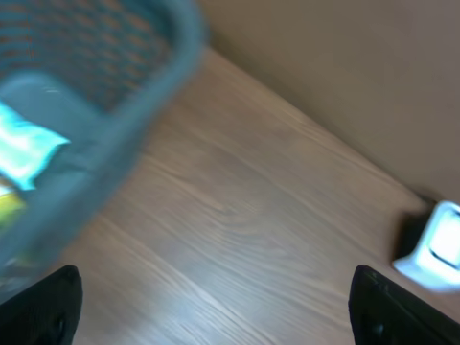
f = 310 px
(1) Does the part of the grey slatted basket seen at (85, 61) lie within pixel columns 0 to width / 2? Return JSON.
Solution: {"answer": "yes"}
(2) After a left-right mirror of this image, would the teal packet seen at (12, 144) sit in the left or right half? Return JSON.
Solution: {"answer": "right"}
(3) Seen from the camera, to align the gripper with the teal packet seen at (12, 144), should I move the teal packet seen at (12, 144) right or left? Return JSON.
Solution: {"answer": "right"}
